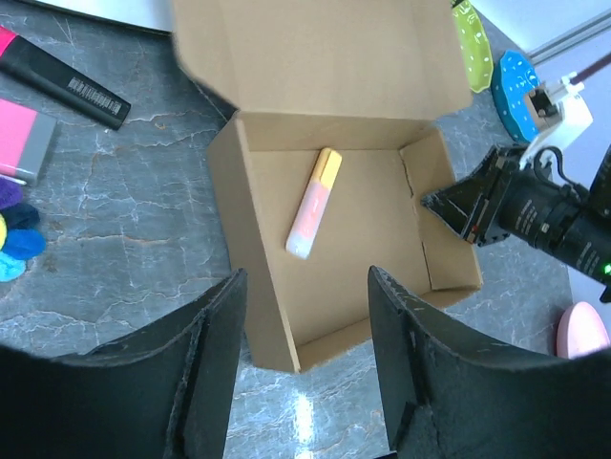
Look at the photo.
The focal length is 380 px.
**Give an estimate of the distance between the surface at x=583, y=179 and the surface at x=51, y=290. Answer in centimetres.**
88.4 cm

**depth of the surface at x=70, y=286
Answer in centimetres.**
23.4 cm

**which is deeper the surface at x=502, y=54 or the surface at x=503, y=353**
the surface at x=502, y=54

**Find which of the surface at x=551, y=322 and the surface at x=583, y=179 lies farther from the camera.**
the surface at x=583, y=179

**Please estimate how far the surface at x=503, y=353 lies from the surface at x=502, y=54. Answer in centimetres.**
83.6 cm

